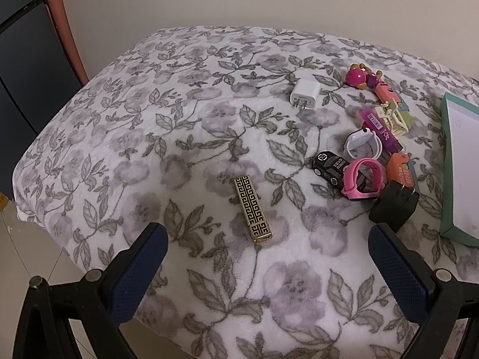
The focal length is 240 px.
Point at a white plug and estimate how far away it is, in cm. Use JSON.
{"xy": [305, 94], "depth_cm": 36.3}
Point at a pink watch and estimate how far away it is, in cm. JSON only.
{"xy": [350, 190], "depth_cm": 24.7}
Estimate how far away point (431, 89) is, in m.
0.404
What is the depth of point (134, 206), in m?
0.280
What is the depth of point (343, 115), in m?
0.364
